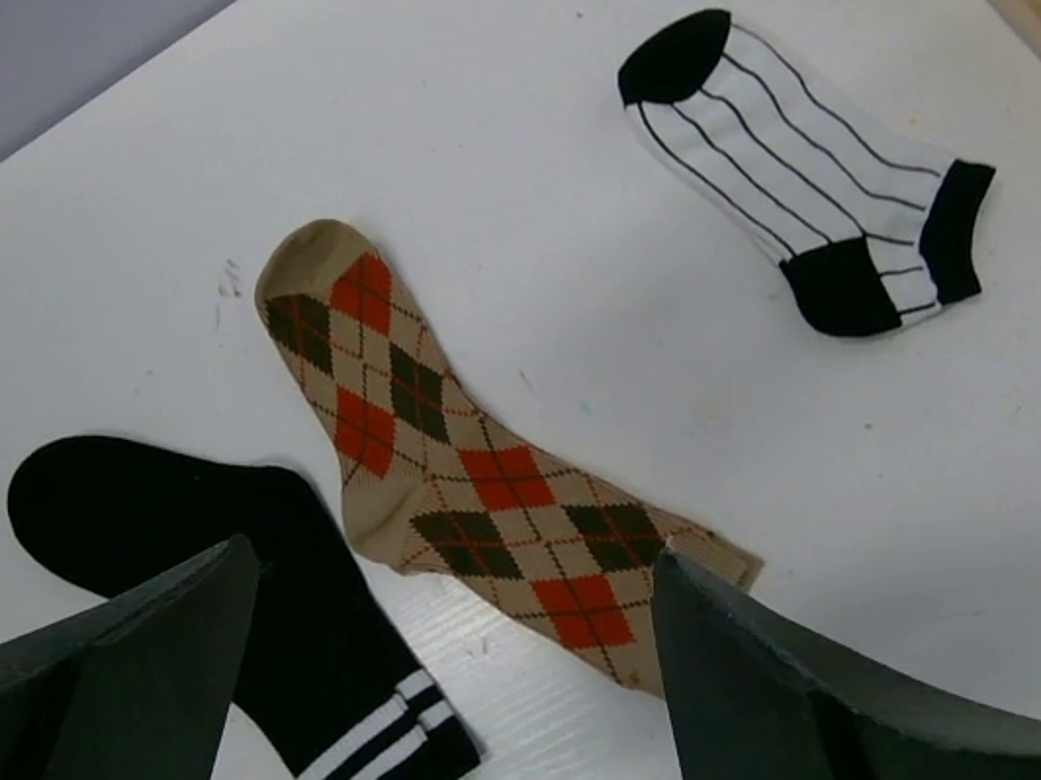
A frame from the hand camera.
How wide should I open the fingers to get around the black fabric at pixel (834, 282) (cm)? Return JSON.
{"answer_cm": 3.8}

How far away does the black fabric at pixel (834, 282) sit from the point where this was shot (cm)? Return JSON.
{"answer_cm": 34.8}

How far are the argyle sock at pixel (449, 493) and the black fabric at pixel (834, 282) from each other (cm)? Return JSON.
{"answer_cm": 20.5}

